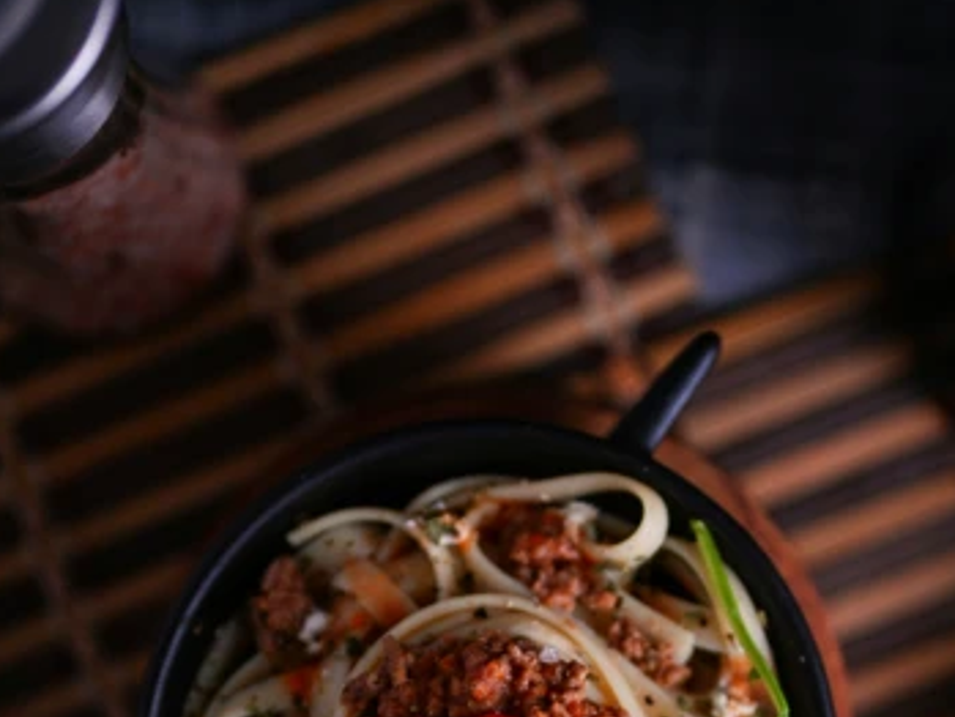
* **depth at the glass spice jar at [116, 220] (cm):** 56.9
